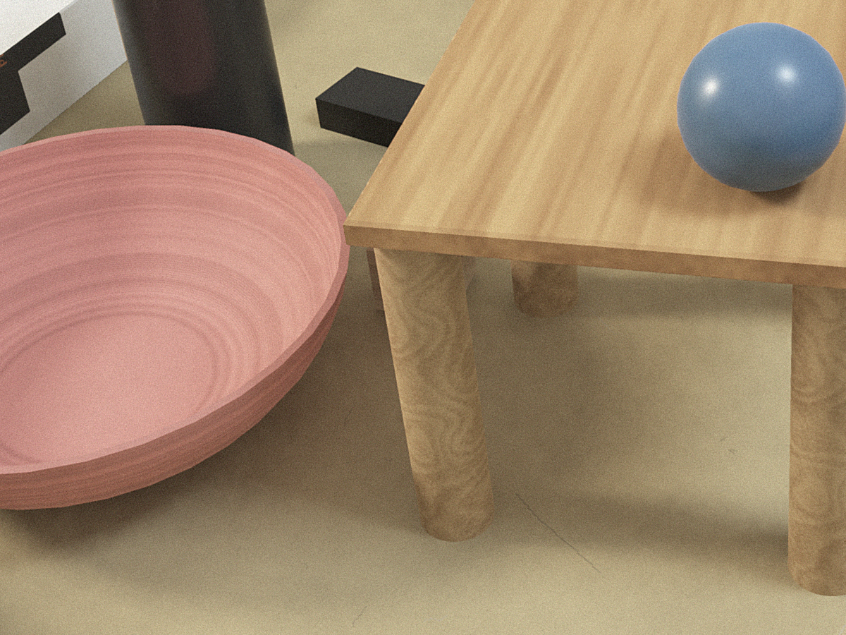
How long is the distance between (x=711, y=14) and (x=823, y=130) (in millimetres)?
105

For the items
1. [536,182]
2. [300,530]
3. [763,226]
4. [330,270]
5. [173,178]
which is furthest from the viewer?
[173,178]

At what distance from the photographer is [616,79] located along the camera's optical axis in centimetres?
45.6

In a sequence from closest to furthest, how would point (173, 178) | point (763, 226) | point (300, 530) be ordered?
point (763, 226) < point (300, 530) < point (173, 178)

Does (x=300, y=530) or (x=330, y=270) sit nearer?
(x=300, y=530)

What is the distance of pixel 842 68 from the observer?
44.6 cm

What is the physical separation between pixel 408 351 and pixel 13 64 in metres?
0.307

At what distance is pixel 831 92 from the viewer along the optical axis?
1.258 feet

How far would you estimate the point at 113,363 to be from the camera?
563 mm

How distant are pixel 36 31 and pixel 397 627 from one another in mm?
338

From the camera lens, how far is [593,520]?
0.483 metres

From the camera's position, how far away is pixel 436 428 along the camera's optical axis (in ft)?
1.498

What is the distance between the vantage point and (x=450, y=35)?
72.3 cm

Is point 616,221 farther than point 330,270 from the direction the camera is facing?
No

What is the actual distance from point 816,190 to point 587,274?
0.583 feet

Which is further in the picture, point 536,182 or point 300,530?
point 300,530

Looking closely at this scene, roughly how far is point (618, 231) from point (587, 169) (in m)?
0.028

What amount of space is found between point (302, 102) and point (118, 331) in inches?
6.27

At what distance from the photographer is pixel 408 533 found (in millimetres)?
488

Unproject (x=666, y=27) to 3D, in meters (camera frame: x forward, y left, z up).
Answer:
(0.475, -0.069, 0.082)

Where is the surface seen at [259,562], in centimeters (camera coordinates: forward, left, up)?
(48.6, 4.7, -7.1)

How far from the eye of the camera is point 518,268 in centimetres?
55.2

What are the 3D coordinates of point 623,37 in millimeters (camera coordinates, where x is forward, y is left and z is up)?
(474, -57, 79)
